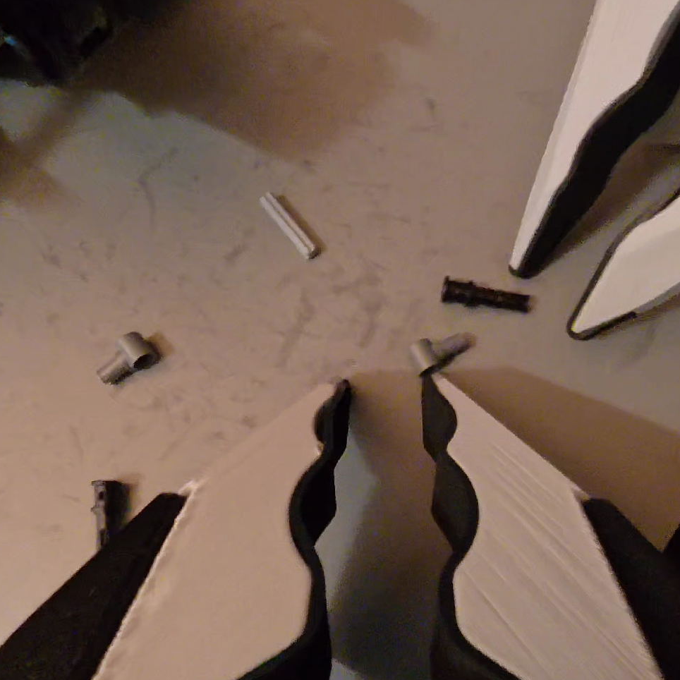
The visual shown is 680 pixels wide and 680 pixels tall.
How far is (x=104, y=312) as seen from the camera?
17.3 centimetres

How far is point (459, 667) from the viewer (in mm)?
63

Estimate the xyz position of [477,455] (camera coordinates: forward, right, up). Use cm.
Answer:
(10.1, 2.6, -2.2)

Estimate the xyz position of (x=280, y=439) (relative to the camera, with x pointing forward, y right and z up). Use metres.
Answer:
(0.109, -0.011, -0.020)

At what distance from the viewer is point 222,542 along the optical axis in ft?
0.27

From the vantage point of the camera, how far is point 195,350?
16.5cm

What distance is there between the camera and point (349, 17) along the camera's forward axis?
206 mm

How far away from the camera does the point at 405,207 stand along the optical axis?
6.96 inches

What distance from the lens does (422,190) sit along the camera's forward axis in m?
0.18

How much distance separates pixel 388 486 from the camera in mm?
145

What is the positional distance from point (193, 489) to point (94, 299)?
97mm

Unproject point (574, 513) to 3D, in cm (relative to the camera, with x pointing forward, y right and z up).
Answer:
(8.5, 3.8, -2.8)

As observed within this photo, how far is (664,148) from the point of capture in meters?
0.18
